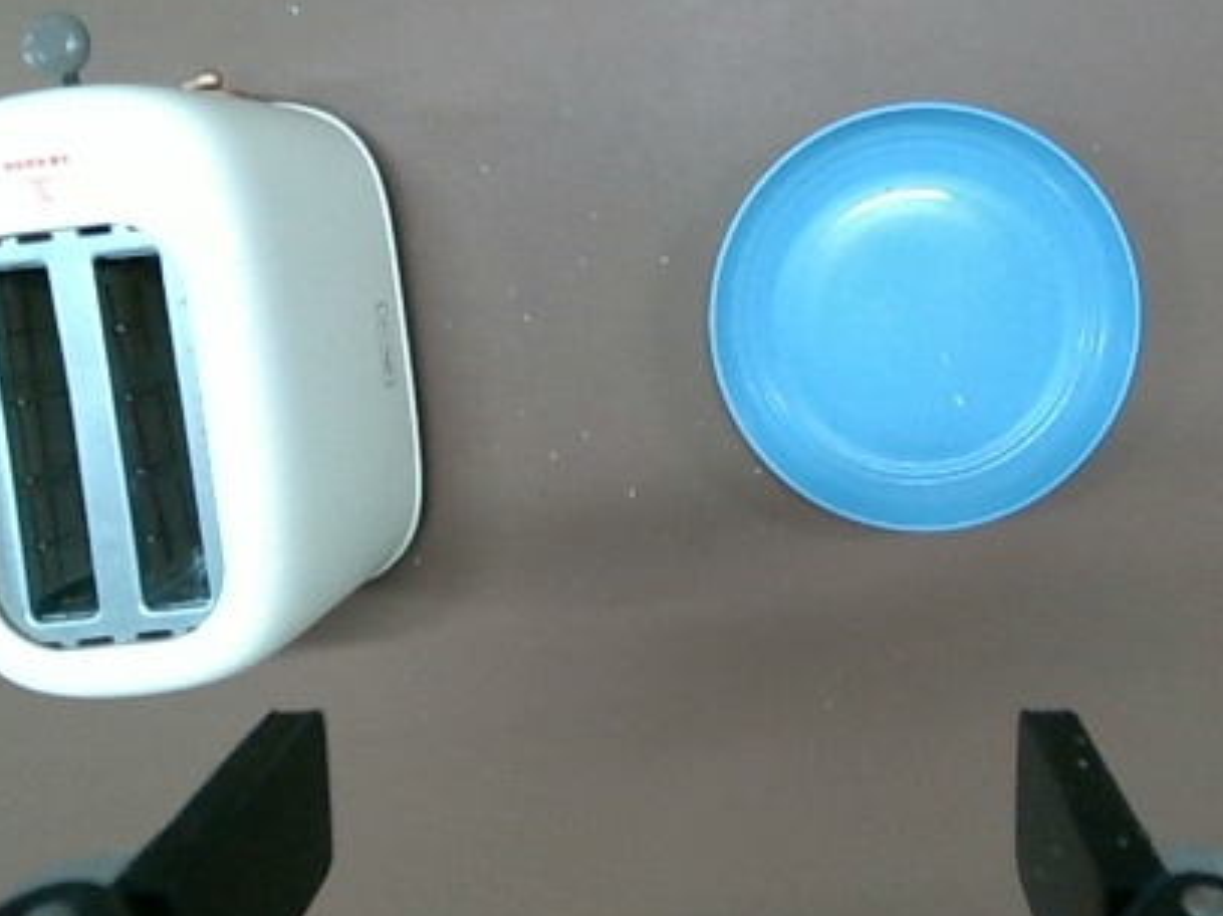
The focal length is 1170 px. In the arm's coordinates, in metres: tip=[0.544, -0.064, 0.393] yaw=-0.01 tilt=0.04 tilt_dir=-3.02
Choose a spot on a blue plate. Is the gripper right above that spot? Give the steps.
Blue plate: pixel (926, 311)
Spot straight below the gripper: (767, 345)
Gap right in the picture ≈ 0.076 m
Gap up in the picture ≈ 0.015 m
Picture right, in the arm's axes = (cos(yaw), sin(yaw)) = (cos(-0.01), sin(-0.01)) = (1.000, -0.010)
Picture up, in the arm's axes = (-sin(yaw), cos(yaw)) = (0.010, 1.000)
Move = gap right × picture right + gap up × picture up = 0.076 × (1.000, -0.010) + 0.015 × (0.010, 1.000) = (0.076, 0.014) m
Goal = tip + move = (0.544, -0.064) + (0.076, 0.014) = (0.620, -0.050) m
Distance to move = √(0.076² + 0.014²) = 0.077 m
Lined up (within 0.02 m)? 0.077 ≥ 0.02, so no
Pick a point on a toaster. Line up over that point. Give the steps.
Toaster: pixel (155, 302)
Spot straight below the gripper: (767, 345)
Gap right in the picture ≈ -0.221 m
Gap up in the picture ≈ 0.039 m
Picture right, in the arm's axes = (cos(yaw), sin(yaw)) = (cos(-0.01), sin(-0.01)) = (1.000, -0.010)
Picture up, in the arm's axes = (-sin(yaw), cos(yaw)) = (0.010, 1.000)
Move = gap right × picture right + gap up × picture up = -0.221 × (1.000, -0.010) + 0.039 × (0.010, 1.000) = (-0.221, 0.041) m
Goal = tip + move = (0.544, -0.064) + (-0.221, 0.041) = (0.323, -0.023) m
Distance to move = √((-0.221)² + 0.041²) = 0.225 m
Lined up to begin with (within 0.02 m)? 0.225 ≥ 0.02, so no
